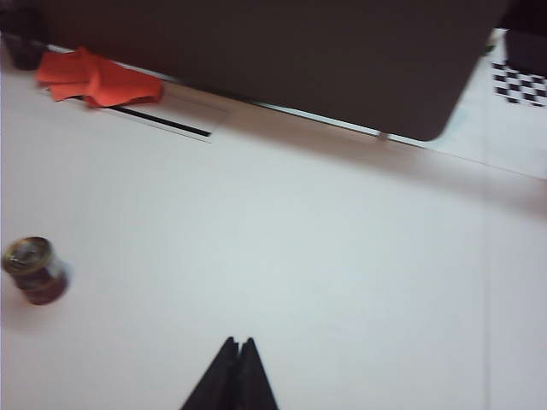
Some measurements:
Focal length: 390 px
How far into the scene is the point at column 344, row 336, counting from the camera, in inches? 19.5 in
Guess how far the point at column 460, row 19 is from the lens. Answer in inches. 22.1 in
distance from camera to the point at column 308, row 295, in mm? 532 mm
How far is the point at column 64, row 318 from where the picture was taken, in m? 0.486 m
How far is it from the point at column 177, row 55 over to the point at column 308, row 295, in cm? 55.3 cm
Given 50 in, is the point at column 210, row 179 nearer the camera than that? yes
